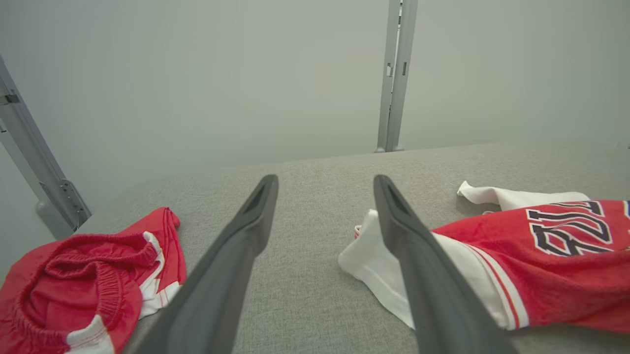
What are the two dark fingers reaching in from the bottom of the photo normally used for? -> They are gripper fingers, used for grasping and picking up objects.
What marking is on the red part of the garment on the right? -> It has large dark lettering with white outlines.
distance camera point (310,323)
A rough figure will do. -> 193 mm
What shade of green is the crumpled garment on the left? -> The garment on the left isn't green; it is red with some white.
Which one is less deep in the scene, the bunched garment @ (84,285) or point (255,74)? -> the bunched garment @ (84,285)
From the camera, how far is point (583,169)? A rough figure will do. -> 380 mm
